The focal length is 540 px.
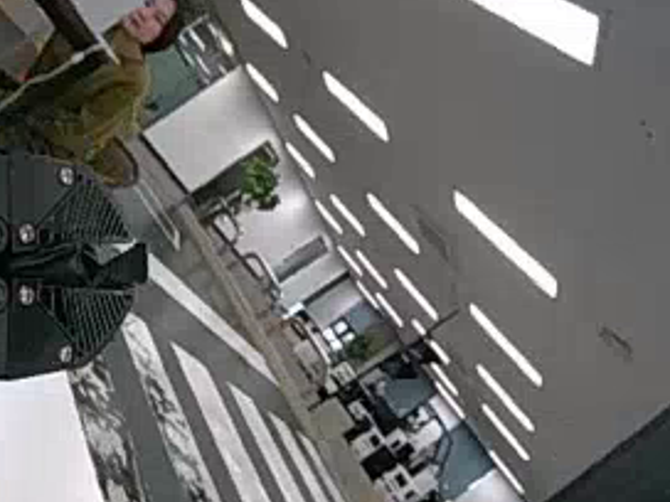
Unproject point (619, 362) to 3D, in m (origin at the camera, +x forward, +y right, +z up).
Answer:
(4.325, 2.224, -0.884)

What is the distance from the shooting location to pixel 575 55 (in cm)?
259.6

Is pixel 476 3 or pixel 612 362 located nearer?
pixel 476 3

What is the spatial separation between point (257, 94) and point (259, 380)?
153.81 inches

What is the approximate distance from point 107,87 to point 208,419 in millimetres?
2405

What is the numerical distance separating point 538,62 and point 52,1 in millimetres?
2498

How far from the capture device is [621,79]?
2.526 meters

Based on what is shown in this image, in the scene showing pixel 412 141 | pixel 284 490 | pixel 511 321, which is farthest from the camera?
pixel 511 321

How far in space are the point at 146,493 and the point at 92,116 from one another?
1530mm

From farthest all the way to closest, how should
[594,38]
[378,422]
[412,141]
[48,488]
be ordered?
[378,422] > [412,141] > [594,38] > [48,488]

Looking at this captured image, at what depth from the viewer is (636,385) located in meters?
4.281

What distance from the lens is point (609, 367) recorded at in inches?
177.77

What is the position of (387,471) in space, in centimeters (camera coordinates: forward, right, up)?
(902.1, 87.6, -372.7)

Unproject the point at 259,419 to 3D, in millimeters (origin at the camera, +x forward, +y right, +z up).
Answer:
(4862, -700, -1556)

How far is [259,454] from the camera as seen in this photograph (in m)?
4.116

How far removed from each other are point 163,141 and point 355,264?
326.8 cm

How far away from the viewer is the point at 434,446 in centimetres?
944.4

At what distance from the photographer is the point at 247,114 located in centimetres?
741.7

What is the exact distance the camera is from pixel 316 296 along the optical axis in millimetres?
8018

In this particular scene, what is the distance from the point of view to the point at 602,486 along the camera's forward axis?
1398 mm

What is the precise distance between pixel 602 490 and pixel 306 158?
6768 mm

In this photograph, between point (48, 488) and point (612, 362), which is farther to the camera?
point (612, 362)

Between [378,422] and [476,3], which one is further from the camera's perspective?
[378,422]
